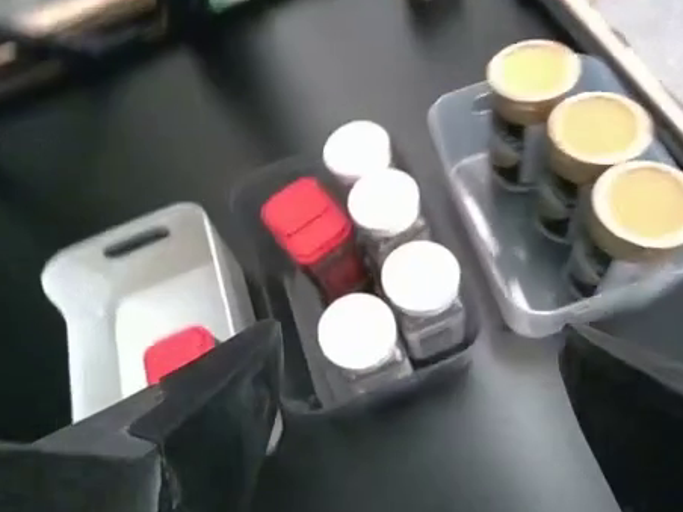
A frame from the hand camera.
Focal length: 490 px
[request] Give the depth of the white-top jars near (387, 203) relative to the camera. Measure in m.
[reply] 0.324m
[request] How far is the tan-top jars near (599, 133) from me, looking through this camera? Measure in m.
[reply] 0.306m
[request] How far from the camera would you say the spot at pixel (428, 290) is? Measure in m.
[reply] 0.289m
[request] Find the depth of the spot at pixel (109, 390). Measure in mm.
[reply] 411mm
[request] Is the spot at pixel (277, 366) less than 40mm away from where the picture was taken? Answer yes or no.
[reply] no
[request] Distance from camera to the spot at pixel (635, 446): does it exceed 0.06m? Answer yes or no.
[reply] yes
